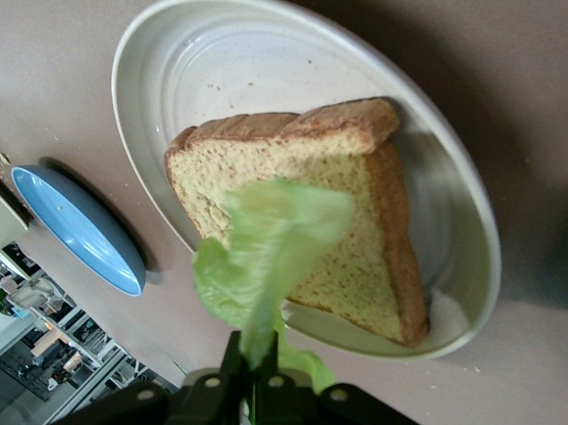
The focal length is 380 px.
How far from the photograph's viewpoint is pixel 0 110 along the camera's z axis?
393 mm

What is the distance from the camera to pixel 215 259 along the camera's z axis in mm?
153

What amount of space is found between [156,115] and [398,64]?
12.7 cm

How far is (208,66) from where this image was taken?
0.528 feet

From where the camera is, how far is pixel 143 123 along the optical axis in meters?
0.202

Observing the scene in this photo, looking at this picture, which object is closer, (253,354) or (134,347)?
(253,354)

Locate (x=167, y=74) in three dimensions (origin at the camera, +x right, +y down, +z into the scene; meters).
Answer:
(-0.053, -0.063, 0.173)

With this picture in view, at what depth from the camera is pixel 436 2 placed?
0.107 meters

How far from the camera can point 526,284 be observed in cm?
15.0

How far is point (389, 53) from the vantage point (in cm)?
12.4

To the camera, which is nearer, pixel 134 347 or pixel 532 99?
pixel 532 99

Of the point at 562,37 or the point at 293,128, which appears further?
the point at 293,128

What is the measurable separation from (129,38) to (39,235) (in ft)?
2.561

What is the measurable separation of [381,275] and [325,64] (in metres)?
0.086

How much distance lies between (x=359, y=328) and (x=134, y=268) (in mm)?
284

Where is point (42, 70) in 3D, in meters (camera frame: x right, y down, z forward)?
(-0.178, -0.105, 0.277)

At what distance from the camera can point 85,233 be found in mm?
469

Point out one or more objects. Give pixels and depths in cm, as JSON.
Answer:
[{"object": "plate", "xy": [209, 60], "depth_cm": 15.8}, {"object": "leaf", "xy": [269, 235], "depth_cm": 14.2}, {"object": "slice", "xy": [357, 250], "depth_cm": 15.7}]
